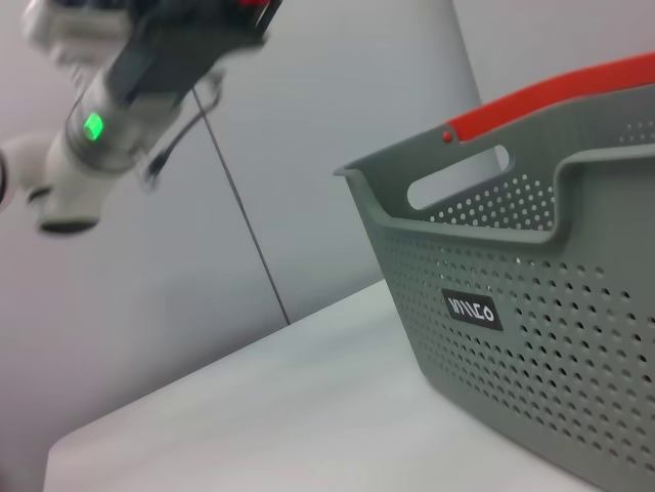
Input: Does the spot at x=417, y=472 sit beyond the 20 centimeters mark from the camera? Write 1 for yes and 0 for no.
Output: 1
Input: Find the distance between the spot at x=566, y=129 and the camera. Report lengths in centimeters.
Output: 57 centimeters.
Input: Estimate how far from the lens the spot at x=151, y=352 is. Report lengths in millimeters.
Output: 813 millimeters.
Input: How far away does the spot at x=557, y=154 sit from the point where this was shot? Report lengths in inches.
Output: 23 inches.
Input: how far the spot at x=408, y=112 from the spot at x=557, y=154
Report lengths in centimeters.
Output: 32 centimeters.
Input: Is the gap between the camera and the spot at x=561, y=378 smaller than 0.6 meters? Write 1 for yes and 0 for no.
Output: 1
